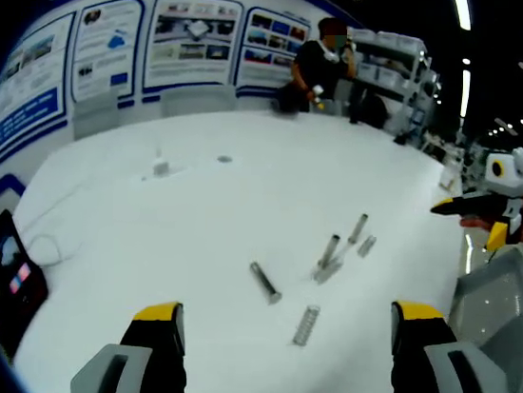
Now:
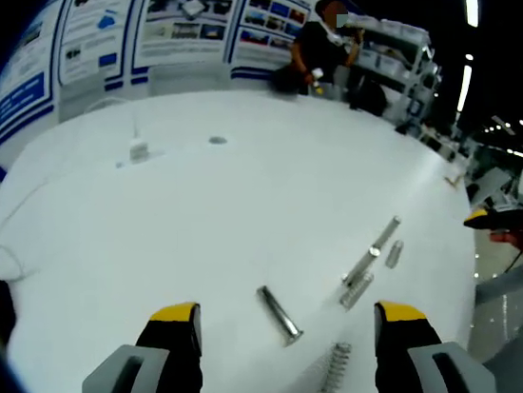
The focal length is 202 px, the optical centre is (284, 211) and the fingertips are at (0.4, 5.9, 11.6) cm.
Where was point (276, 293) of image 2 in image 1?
[265, 267]
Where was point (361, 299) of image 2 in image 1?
[333, 277]
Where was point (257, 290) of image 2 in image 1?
[250, 265]
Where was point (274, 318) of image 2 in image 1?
[262, 285]
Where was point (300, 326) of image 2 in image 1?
[280, 291]
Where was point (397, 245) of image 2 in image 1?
[371, 238]
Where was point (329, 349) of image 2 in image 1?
[302, 311]
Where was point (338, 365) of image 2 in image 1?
[307, 322]
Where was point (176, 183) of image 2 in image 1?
[192, 193]
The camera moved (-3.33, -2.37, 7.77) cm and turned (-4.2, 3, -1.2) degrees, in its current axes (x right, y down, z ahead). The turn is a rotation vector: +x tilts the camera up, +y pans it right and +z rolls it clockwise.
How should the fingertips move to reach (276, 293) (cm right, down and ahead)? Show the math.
In image 1: (265, 267)
Lens distortion: too large to triangulate
Depth by eye ~ 18.6 cm
Right of the camera ~ -0.8 cm
Down from the camera ~ 8.1 cm
Offset = (right, down, depth) - fingertips = (-0.8, 8.1, 18.6) - (0.4, 5.9, 11.6) = (-1.2, 2.2, 7.0) cm
Between the fingers? no
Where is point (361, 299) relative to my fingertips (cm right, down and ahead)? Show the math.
In image 1: (333, 277)
Lens distortion: too large to triangulate
Depth by eye ~ 19.9 cm
Right of the camera ~ 8.6 cm
Down from the camera ~ 9.8 cm
Offset = (right, down, depth) - fingertips = (8.6, 9.8, 19.9) - (0.4, 5.9, 11.6) = (8.2, 3.9, 8.3) cm
Between the fingers? no
